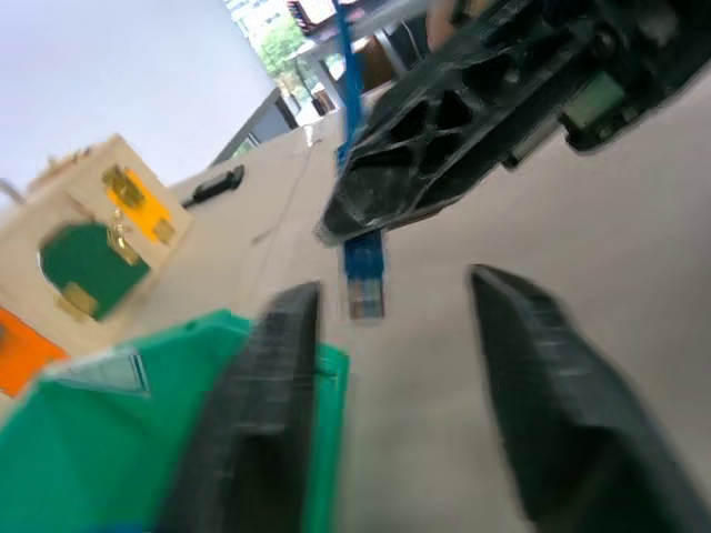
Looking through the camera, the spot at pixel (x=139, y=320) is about 0.412 metres away.
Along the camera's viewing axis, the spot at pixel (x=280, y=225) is 0.414 metres out.
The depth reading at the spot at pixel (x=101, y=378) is 0.237 metres.
